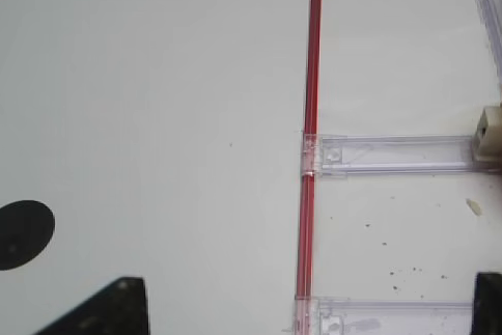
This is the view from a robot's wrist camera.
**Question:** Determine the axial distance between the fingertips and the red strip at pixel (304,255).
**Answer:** About 8.5 inches.

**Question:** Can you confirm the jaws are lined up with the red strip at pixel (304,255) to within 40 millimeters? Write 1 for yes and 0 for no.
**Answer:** 0

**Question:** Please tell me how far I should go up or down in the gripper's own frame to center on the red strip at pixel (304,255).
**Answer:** Down: 4.0 inches.

